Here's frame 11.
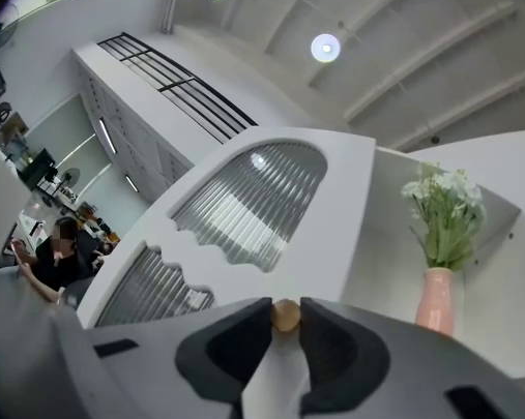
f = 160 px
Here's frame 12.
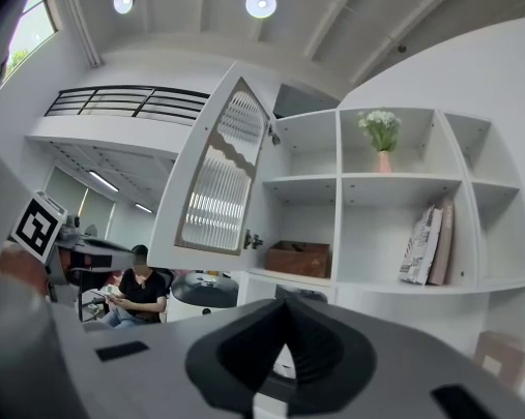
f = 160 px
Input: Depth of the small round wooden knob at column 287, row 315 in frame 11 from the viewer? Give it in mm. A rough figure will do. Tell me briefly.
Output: Roughly 95 mm from the viewpoint.
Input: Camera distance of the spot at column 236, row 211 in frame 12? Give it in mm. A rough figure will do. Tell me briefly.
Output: Approximately 463 mm.
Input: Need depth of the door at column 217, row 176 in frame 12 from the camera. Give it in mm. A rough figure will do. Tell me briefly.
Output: About 403 mm.
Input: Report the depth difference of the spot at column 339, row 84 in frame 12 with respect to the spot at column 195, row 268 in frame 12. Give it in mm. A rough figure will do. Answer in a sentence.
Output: The gap is 2956 mm.
